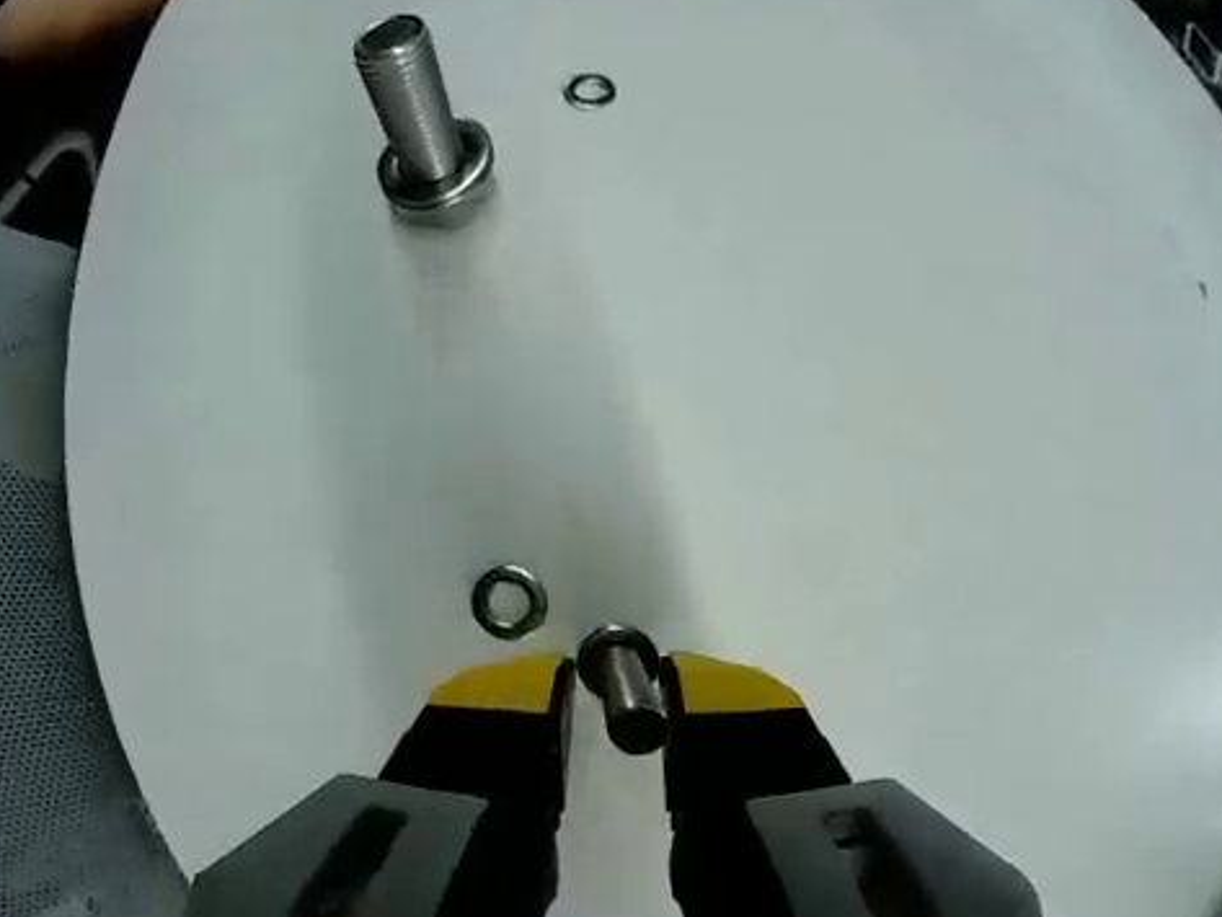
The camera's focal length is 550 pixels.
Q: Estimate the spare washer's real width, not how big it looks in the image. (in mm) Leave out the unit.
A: 20
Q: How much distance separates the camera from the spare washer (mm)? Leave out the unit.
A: 134
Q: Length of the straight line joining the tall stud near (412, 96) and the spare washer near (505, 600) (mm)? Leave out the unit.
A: 130
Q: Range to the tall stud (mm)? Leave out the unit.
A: 112
